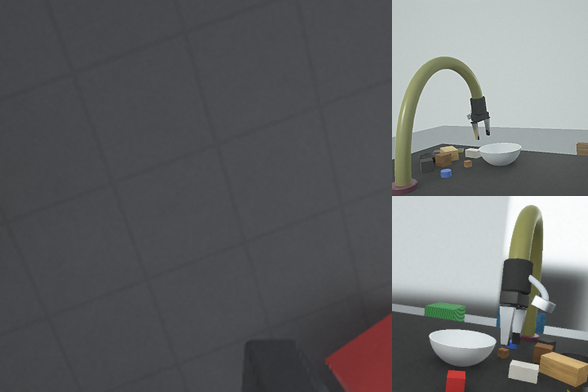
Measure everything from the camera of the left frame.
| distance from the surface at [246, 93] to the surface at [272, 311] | 3.0in |
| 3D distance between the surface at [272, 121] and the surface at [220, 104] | 0.7in |
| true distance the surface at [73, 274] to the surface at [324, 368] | 4.0in |
